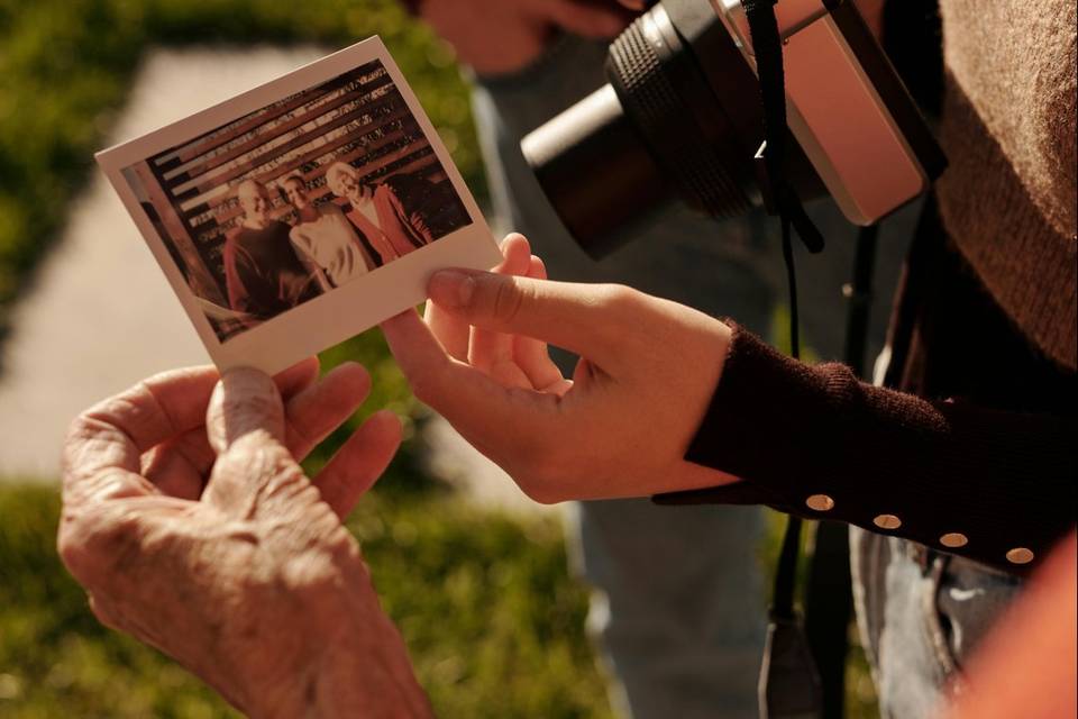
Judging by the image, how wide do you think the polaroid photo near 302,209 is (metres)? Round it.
approximately 0.11 m

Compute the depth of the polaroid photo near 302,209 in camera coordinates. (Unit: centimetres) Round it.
approximately 59 cm

